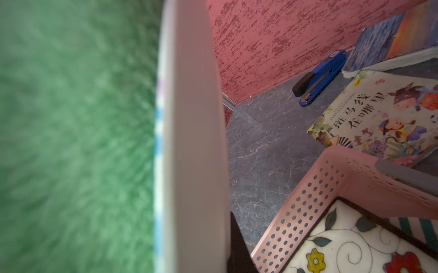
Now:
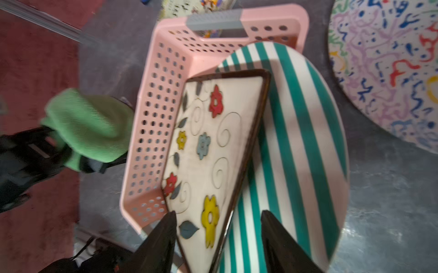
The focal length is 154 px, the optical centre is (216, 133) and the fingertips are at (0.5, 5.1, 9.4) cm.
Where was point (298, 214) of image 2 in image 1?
out of view
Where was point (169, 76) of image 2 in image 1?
[322, 188]
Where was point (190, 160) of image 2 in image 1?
out of view
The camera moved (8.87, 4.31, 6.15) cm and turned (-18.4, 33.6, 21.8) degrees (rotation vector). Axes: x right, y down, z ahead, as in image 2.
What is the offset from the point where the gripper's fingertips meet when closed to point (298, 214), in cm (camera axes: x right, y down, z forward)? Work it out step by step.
Match in image 1: out of view, so can't triangulate
Depth by eye ≈ 10.2 cm
Right of the camera ≈ 5.5 cm
Down from the camera ≈ 5.0 cm
From the fingertips = (right, down, depth) - fingertips = (5.5, 5.0, 10.2) - (0.5, 5.1, 9.4) = (5.0, -0.1, 0.8) cm
Between the fingers? maybe
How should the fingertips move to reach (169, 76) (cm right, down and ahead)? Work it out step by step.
Match in image 1: (322, 188)
Lens distortion: small
Corrected for the turn = (322, 188) rotated by (18.4, -33.6, -21.8) degrees = (220, 112)
Disparity in x = 220 - 169 = 51 px
Pixels from centre = 220 - 216 = 4 px
Depth = (focal length × move right - pixels from centre × move ahead) / disparity = (154 × 8.87 - 4 × 6.15) / 51 = (1365.98 - 24.6) / 51 = 1341.38 / 51 = 26.3 cm
Right of the camera ≈ -7.9 cm
Down from the camera ≈ -9.1 cm
From the fingertips = (right, down, depth) - fingertips = (-7.9, -9.1, 26.3) - (0.5, 5.1, 9.4) = (-8.4, -14.2, 16.9) cm
Between the fingers? no
